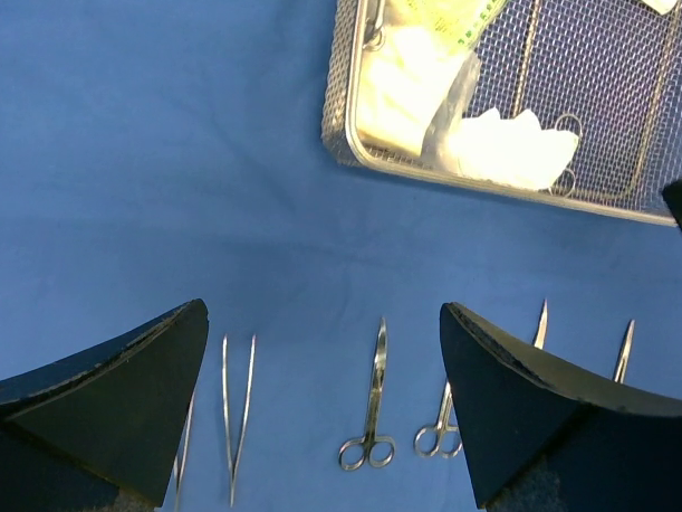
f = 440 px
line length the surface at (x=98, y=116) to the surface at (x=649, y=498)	30.2 cm.
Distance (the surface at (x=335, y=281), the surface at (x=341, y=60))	15.4 cm.
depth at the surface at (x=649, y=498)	5.4 cm.
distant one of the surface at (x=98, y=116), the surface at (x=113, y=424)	The surface at (x=98, y=116).
